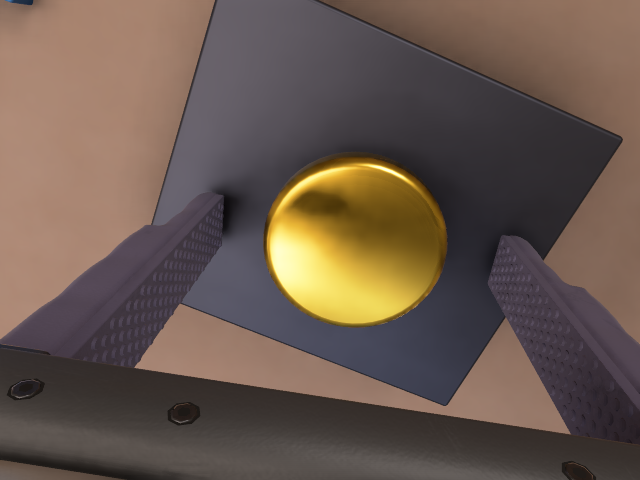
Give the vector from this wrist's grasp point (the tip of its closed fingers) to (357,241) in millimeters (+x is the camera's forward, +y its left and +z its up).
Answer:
(-32, 3, -1)

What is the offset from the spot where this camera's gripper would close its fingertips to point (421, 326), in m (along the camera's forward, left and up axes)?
(0.019, -0.032, -0.041)

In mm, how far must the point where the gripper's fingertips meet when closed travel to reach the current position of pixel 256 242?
46

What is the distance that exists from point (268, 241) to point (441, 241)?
0.210 ft

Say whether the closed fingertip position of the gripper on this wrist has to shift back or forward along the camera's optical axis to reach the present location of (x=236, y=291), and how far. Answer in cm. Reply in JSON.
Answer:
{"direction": "forward", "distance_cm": 2.0}

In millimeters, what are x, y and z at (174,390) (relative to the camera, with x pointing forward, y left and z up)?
(75, 23, -24)

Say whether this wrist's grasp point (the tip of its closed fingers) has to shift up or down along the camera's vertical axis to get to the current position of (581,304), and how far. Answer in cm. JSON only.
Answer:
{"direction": "down", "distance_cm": 2.0}

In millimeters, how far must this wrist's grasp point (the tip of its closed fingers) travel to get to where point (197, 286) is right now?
81

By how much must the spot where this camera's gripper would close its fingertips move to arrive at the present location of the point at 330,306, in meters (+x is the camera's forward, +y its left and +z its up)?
(-0.021, 0.012, -0.026)

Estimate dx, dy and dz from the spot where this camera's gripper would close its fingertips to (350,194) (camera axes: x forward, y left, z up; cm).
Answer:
(-3.9, 0.6, 1.6)

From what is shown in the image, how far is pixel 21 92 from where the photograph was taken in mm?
261

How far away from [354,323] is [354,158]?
6.6 centimetres

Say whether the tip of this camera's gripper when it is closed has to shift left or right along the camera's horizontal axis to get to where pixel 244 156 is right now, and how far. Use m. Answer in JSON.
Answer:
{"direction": "left", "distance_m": 0.049}

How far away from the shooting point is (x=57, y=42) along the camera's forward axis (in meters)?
0.25

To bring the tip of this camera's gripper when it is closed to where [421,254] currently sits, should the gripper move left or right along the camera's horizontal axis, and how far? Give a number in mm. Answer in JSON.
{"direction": "right", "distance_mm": 21}

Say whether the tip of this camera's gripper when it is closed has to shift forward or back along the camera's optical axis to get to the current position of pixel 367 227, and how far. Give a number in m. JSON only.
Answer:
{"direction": "back", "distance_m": 0.035}

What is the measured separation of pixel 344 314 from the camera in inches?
7.38

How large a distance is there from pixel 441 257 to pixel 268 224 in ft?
0.21

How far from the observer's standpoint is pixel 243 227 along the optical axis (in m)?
0.21

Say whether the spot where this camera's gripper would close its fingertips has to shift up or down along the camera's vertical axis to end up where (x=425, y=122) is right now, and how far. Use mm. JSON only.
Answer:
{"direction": "up", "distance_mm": 47}
